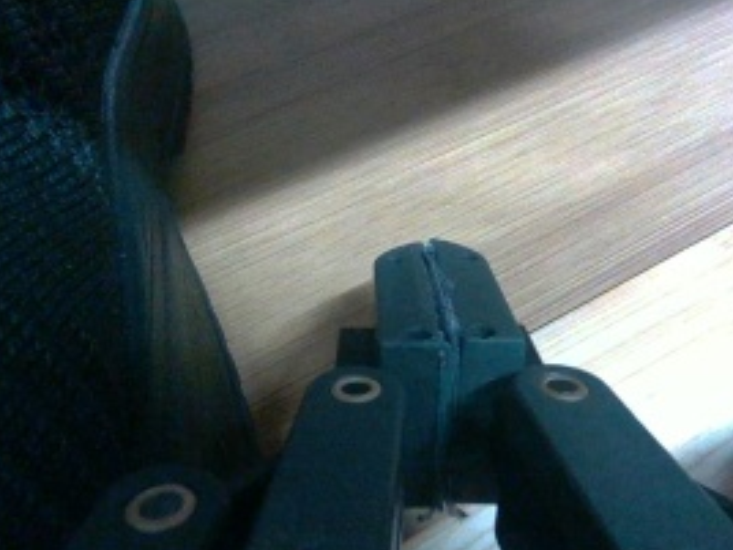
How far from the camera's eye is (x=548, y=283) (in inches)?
4.83

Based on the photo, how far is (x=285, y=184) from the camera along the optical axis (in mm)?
141

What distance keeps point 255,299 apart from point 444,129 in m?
0.063

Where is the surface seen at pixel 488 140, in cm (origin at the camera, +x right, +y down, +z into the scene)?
(3.0, -3.3, 14.4)

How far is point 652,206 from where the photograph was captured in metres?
0.132

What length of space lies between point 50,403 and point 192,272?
0.151 feet

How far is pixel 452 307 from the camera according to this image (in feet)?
0.270

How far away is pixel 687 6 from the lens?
166 millimetres

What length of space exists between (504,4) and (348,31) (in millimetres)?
46

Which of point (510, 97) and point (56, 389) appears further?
point (510, 97)

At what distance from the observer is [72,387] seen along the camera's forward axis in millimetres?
83

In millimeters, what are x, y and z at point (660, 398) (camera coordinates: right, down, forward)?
(54, 23, 109)

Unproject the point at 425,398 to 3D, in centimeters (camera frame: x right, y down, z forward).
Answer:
(0.8, 1.6, 7.7)

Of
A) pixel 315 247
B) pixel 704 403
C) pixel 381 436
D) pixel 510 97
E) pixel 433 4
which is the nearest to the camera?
pixel 381 436

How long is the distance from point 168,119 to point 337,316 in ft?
0.213

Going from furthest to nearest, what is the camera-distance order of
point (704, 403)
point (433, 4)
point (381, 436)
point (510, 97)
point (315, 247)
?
point (433, 4), point (510, 97), point (315, 247), point (704, 403), point (381, 436)

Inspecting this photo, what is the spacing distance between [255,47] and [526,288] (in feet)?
0.342

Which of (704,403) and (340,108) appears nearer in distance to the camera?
(704,403)

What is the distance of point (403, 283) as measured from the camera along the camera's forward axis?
90mm

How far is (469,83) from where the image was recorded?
156 millimetres

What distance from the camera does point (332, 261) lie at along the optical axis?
12.8 centimetres

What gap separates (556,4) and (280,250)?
111 mm

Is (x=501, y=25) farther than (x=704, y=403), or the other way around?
(x=501, y=25)
